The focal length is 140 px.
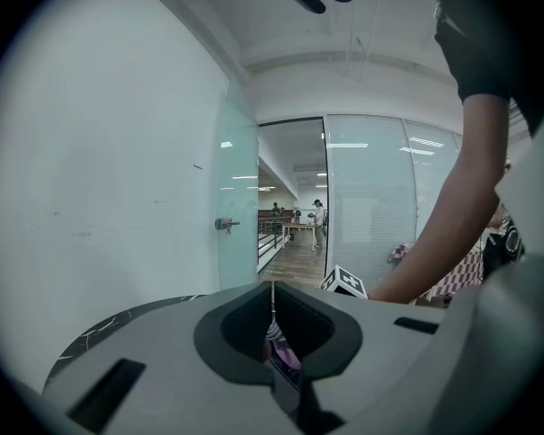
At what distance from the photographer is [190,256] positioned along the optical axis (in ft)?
2.727

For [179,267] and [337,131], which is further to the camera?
[337,131]

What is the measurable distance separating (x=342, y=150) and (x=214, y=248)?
169.7 centimetres

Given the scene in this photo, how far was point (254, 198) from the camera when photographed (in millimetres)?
1702

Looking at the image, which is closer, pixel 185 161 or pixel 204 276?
pixel 185 161

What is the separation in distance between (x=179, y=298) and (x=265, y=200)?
2.599m

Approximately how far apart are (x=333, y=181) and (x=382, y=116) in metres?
1.084

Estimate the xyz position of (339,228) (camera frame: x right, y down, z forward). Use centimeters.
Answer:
(76.7, 12.8, 144.9)

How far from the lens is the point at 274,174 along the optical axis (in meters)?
2.406

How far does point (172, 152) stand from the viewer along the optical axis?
26.17 inches

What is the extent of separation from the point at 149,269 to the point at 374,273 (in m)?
2.084

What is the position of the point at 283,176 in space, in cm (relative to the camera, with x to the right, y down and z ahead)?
(22.6, -79.5, 256.4)

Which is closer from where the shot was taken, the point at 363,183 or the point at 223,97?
the point at 223,97

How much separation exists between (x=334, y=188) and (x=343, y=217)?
1.155 feet

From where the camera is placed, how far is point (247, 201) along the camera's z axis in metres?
1.530

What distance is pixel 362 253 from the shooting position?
1381 mm

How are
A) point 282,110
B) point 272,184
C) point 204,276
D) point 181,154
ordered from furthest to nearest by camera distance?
point 272,184, point 282,110, point 204,276, point 181,154

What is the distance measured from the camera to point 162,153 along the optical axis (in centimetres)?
60.4

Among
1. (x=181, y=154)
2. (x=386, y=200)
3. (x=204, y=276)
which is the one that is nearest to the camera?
(x=181, y=154)

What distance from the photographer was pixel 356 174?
1363mm

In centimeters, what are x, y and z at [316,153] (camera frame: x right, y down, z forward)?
(76.8, -112.7, 218.5)

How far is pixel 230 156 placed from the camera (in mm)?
1212

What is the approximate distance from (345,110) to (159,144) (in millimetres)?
1888
